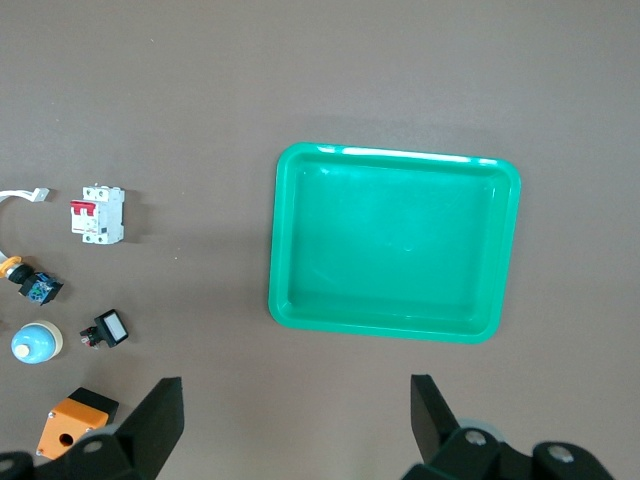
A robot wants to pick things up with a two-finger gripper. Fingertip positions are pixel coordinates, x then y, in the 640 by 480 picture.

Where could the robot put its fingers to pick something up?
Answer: [[94, 303], [120, 353]]

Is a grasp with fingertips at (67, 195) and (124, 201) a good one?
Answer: Yes

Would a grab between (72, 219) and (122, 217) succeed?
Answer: Yes

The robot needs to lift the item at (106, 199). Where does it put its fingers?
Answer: [[71, 230], [127, 230]]

